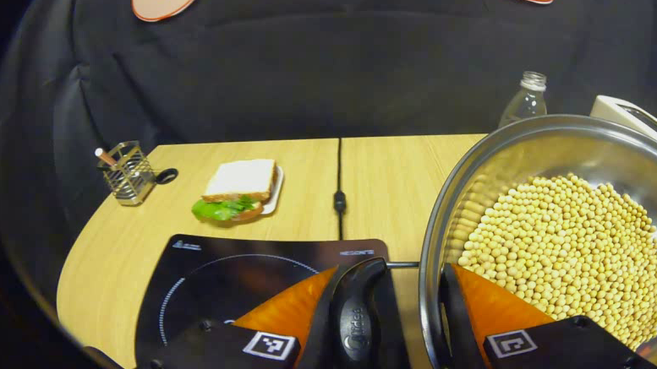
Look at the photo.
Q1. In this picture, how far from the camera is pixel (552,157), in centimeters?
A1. Approximately 17.9cm.

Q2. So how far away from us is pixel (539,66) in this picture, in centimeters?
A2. Approximately 39.3cm.

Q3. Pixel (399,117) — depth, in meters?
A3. Approximately 0.556m.

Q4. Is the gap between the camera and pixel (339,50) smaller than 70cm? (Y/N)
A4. Y.

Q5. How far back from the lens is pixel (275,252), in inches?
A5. Approximately 11.7in.

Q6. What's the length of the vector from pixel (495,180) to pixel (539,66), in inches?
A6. Approximately 18.5in.

